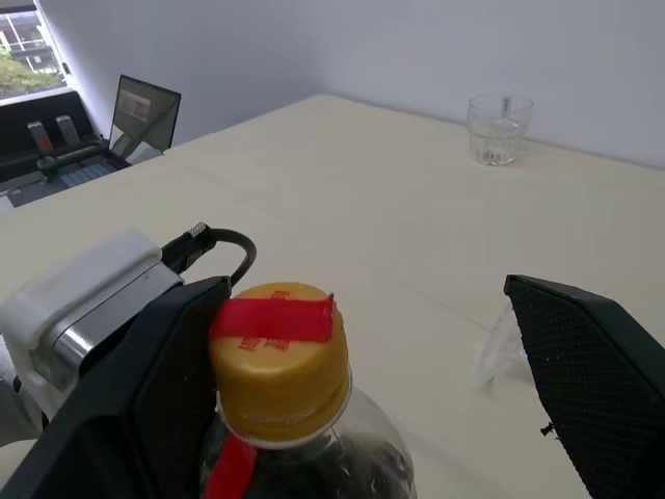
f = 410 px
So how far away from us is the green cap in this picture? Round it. I can't see the green cap here.
Tell me the distance between the camera and the yellow cap. Round it. 7 cm
